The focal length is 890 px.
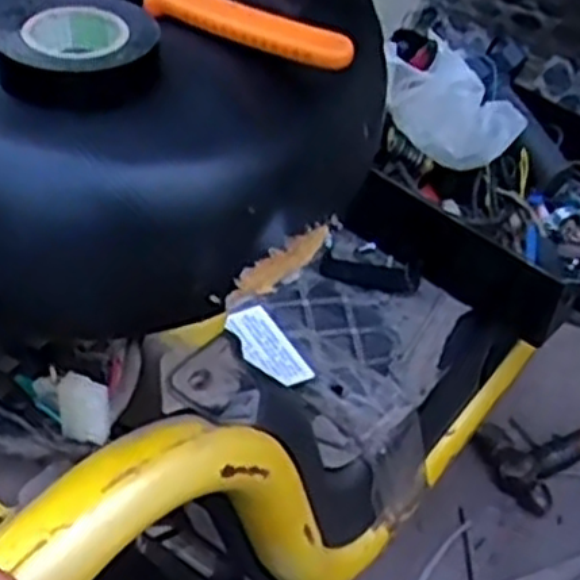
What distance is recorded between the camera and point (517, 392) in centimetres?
108.4

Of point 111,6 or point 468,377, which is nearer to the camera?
point 111,6

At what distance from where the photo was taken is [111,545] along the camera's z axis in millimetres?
394

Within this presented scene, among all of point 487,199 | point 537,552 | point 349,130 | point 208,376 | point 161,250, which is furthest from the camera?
point 537,552

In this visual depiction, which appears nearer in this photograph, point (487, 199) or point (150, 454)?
point (150, 454)

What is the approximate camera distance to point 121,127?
33.1 centimetres

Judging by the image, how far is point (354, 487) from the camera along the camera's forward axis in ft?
2.116

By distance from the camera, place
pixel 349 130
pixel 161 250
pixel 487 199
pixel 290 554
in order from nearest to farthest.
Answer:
pixel 161 250 → pixel 349 130 → pixel 290 554 → pixel 487 199

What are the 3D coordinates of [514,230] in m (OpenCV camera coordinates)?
(0.191, -0.051, 0.752)

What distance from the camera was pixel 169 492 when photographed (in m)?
0.416

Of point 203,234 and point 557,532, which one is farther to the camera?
point 557,532

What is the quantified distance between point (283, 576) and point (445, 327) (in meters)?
0.242

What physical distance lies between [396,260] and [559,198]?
16.2 cm

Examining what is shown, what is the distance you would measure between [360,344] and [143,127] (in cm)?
40.1

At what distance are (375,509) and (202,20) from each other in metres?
0.425

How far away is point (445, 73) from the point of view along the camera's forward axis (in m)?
0.693

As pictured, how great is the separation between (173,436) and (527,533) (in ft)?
2.208

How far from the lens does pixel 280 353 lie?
68.8 centimetres

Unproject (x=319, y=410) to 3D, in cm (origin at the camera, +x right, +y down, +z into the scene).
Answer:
(2.2, 8.9, 65.6)

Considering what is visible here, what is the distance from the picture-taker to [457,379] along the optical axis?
0.789 meters

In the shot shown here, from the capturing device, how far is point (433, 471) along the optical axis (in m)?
0.732

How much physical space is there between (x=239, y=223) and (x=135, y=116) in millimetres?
55

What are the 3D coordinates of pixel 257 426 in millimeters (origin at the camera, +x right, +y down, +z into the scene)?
(-18, 74, 486)
